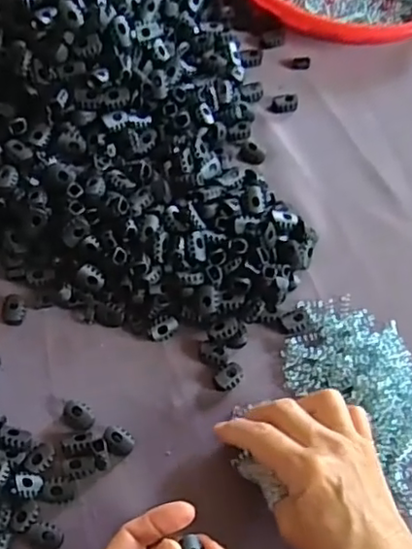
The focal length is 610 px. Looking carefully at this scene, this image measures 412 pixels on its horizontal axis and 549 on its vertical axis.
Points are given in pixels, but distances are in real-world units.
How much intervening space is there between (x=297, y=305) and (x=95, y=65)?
0.794ft

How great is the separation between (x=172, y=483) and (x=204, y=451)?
1.23 inches

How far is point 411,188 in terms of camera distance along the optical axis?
549mm

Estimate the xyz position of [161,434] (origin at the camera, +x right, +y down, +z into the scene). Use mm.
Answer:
(-31, 112, 407)

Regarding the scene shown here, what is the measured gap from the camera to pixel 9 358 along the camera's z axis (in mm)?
416

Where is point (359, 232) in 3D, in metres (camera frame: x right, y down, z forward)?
(0.120, -0.029, 0.517)

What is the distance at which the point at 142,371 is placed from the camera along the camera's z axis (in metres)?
0.429

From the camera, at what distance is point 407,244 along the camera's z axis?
0.520 meters

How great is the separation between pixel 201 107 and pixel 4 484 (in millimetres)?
340

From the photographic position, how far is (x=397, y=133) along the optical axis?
57.6 centimetres

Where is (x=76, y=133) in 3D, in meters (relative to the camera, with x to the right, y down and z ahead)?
(-0.101, -0.103, 0.478)

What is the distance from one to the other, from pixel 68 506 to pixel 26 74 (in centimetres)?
32.5

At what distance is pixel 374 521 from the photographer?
33.2 centimetres

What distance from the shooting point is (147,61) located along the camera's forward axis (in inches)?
20.65

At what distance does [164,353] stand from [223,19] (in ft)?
1.087

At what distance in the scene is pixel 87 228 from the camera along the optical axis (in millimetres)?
438

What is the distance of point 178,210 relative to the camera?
18.20 inches

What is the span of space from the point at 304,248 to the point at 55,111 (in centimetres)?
21.6
